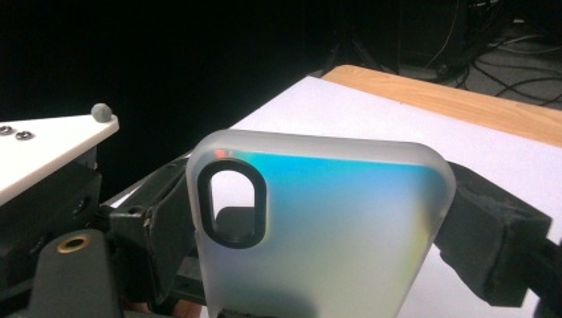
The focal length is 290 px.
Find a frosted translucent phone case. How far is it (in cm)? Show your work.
Pixel: (354, 195)
Endpoints: (195, 222), (438, 227)
Apparent span = sqrt((438 - 195)**2 + (227 - 222)**2) = 243 px
True span ~ 6.5 cm
Depth = focal length * true span / apparent span = 290 * 6.5 / 243 = 7.8 cm
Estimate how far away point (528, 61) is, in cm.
143.2
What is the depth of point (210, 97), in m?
1.094
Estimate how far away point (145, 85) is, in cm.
89.5
